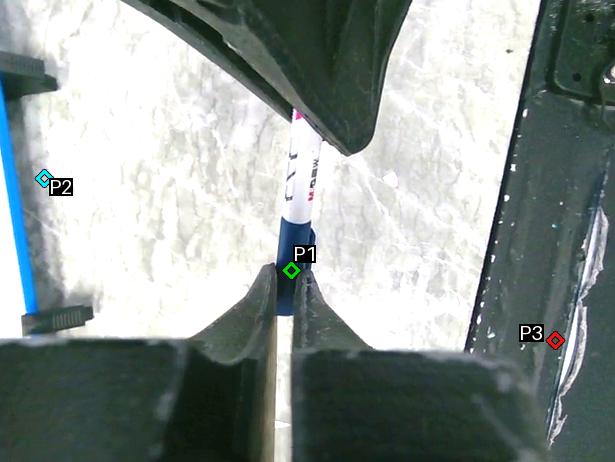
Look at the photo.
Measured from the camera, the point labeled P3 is 25.2 cm away.
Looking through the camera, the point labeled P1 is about 14.1 cm away.
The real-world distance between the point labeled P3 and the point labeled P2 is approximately 35.1 cm.
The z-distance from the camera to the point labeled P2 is 25.0 cm.
